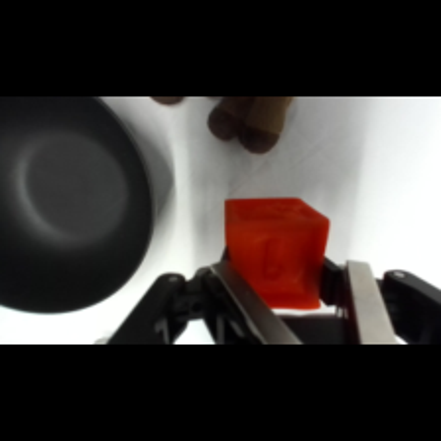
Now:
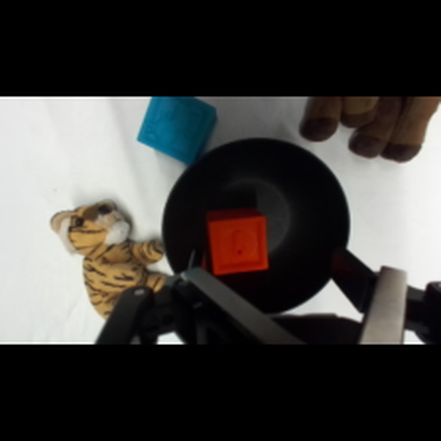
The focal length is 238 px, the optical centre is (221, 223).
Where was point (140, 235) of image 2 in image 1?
out of view
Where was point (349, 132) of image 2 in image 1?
[211, 104]
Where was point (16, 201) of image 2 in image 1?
out of view
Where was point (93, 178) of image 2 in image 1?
out of view
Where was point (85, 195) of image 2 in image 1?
out of view
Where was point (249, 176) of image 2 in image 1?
[75, 132]
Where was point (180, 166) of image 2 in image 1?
out of view
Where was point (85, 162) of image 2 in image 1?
out of view
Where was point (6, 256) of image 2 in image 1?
out of view
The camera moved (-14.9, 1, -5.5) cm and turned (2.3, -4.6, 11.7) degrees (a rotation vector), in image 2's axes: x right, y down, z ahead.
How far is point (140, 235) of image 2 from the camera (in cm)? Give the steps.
In image 1: out of view, so can't triangulate
Depth ≈ 29.2 cm
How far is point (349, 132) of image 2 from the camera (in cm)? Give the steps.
In image 1: (211, 104)
Lens distortion: small
Without the rotation = (211, 104) rotated by (-2.3, 4.6, -11.7) degrees = (208, 119)
Disparity in x = 208 - 349 = -141 px
Pixels from centre = 208 - 221 = -13 px
Depth = (focal length * move right - pixels from centre * move ahead) / disparity = (238 * (-14.9) - (-13) * (-5.5)) / (-141) = (-3546.2 - 71.5) / (-141) = -3617.7 / (-141) = 25.7 cm
